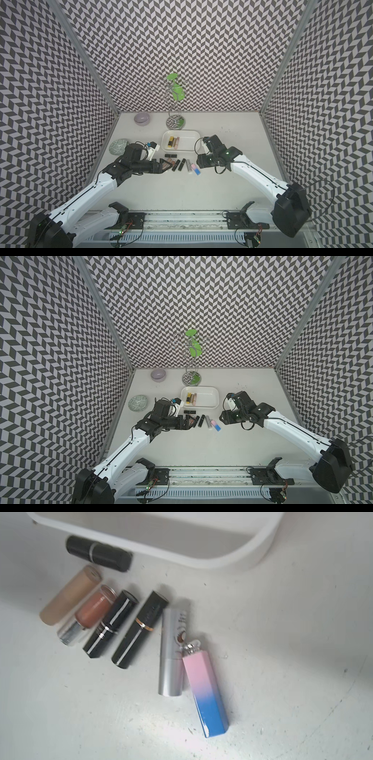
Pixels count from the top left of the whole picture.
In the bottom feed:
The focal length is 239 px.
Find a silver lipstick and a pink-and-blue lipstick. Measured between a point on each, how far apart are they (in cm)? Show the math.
Silver lipstick: at (170, 657), depth ≈ 22.1 cm
Pink-and-blue lipstick: at (206, 697), depth ≈ 20.9 cm
Gap in the image plane ≈ 4.5 cm
Depth gap = 22.1 - 20.9 = 1.2 cm
Distance = √(gap in the image plane² + depth gap²) = √(4.5² + 1.2²) = 4.7 cm
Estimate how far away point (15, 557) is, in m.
0.321
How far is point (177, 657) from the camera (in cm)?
22.2
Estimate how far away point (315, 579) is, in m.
0.196
